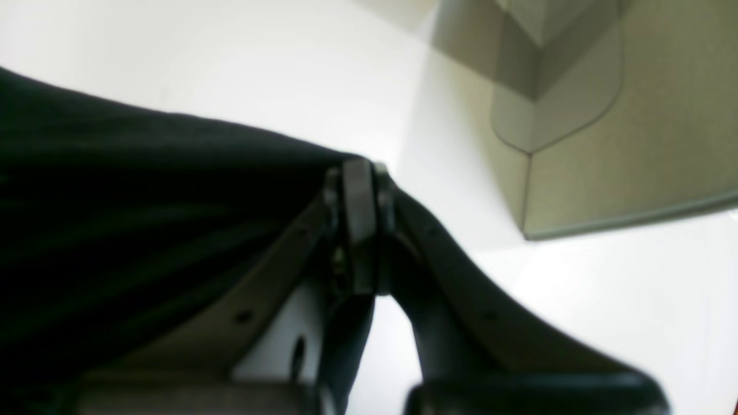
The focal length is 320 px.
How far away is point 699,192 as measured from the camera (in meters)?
0.199

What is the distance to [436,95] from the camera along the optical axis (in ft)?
1.152

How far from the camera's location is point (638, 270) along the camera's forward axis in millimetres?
408

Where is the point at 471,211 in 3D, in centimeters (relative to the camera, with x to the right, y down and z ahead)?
(10.6, 0.4, 33.0)

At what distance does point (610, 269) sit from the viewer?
1.269 ft

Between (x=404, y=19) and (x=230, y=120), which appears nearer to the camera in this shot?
(x=230, y=120)

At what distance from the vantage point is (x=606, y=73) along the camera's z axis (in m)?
0.301

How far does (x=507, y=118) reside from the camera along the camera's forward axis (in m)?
0.380

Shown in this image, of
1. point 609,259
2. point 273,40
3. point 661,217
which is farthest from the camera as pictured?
point 609,259

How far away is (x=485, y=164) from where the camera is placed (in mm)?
353

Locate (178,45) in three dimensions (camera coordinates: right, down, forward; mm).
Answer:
(-158, -134, 259)

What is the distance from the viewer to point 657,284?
16.37 inches

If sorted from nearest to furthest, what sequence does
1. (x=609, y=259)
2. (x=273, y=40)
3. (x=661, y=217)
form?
(x=661, y=217), (x=273, y=40), (x=609, y=259)

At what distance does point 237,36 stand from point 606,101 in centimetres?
34.3

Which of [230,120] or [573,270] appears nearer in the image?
[230,120]

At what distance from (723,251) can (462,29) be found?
1.815ft

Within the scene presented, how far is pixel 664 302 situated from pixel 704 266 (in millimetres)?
135

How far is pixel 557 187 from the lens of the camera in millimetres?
317

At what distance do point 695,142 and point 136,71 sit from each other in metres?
0.406

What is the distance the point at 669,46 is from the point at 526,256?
217 millimetres

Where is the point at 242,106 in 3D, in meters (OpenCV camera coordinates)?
(-0.108, -0.085, 0.267)

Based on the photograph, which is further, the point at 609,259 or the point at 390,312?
the point at 609,259

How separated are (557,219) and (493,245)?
64mm
